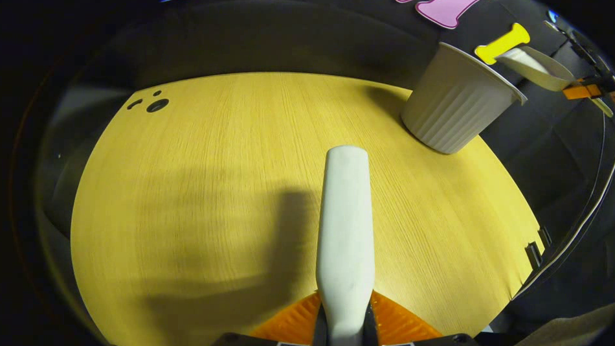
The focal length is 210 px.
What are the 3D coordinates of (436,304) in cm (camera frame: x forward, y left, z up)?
(16.4, -14.9, -17.7)

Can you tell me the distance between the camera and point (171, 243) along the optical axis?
17.9 cm

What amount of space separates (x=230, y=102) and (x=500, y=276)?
0.598 metres

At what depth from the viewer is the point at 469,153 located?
40.3cm

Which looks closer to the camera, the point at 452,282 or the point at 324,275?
the point at 324,275

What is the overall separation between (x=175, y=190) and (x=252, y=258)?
0.449ft

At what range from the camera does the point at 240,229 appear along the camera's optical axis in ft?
0.671

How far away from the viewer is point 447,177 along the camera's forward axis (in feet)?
1.037

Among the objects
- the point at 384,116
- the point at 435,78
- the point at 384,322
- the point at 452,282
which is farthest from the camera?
the point at 384,116

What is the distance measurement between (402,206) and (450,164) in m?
0.194

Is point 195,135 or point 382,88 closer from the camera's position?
point 195,135

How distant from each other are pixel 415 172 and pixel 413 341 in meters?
0.297

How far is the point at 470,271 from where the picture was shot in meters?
0.196

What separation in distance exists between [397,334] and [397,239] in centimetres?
17.4

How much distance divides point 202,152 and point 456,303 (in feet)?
1.362

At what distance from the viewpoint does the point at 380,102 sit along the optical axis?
1.445ft

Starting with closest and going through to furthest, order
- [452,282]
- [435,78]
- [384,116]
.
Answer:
[452,282], [435,78], [384,116]

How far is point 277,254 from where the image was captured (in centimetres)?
19.3

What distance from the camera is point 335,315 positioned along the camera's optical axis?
0.264 ft

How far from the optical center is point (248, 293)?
16.2cm

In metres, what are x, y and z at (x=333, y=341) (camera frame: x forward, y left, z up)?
(0.072, -0.008, -0.096)

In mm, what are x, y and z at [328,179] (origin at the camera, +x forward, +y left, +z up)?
(137, -14, -5)

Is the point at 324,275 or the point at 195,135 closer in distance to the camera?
the point at 324,275
